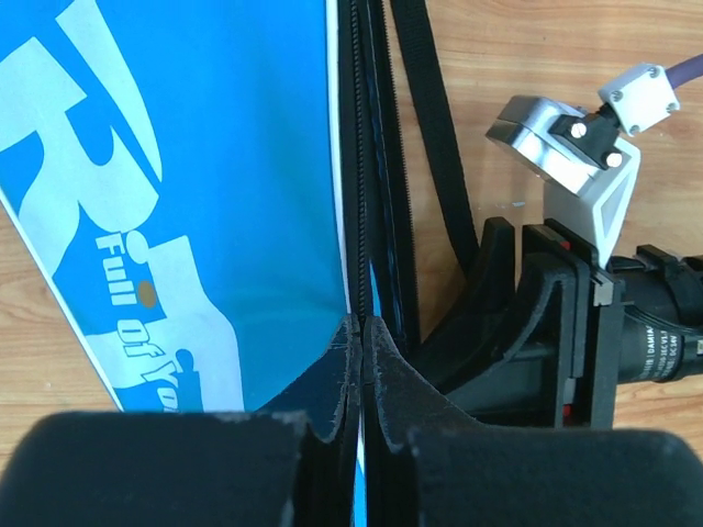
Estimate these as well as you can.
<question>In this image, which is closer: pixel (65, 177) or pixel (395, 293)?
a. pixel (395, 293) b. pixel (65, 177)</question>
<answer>b. pixel (65, 177)</answer>
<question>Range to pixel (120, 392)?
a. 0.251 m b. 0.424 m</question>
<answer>a. 0.251 m</answer>
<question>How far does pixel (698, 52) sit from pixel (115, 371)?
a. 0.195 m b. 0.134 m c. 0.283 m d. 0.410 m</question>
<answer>d. 0.410 m</answer>
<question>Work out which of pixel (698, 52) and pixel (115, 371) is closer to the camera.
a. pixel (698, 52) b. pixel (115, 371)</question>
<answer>b. pixel (115, 371)</answer>
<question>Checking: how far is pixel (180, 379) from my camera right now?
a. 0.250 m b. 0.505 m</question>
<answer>a. 0.250 m</answer>
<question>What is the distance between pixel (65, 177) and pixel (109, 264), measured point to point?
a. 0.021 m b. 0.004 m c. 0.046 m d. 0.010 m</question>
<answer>c. 0.046 m</answer>
